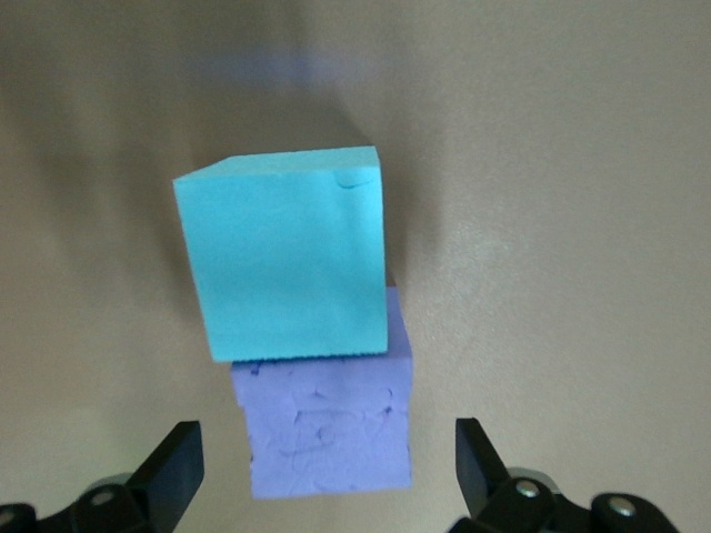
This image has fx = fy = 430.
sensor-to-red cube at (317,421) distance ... not found
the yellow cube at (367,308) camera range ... not visible
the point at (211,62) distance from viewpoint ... 6.5 inches
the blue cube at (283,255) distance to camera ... 5.1 inches
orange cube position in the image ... no orange cube in view
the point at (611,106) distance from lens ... 6.7 inches
